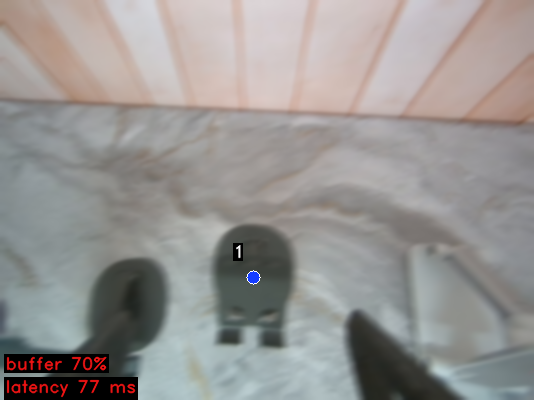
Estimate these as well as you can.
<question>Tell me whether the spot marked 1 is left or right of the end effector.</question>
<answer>right</answer>
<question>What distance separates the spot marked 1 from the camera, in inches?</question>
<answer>7 inches</answer>
